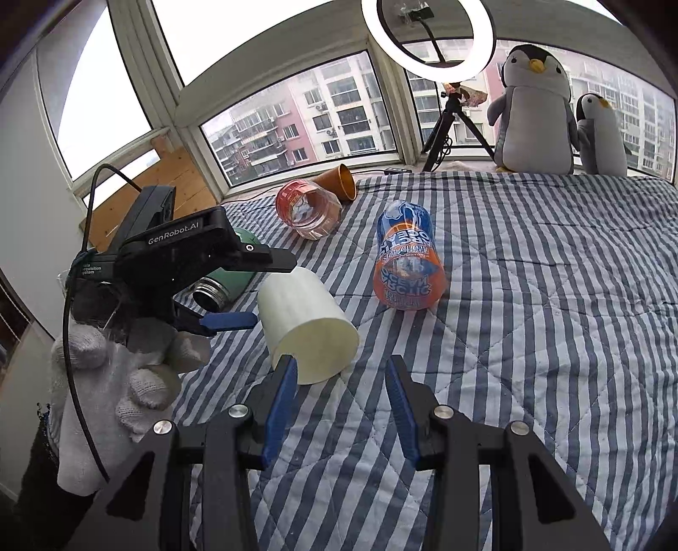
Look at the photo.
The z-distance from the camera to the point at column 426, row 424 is 0.074 metres.
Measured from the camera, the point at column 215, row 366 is 0.282 metres away.
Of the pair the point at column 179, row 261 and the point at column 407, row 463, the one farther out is the point at column 407, row 463.
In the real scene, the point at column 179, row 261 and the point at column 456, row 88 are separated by 0.523 metres, point to point.
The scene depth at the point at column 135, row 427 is 0.109 metres.
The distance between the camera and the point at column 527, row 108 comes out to 0.304 metres.
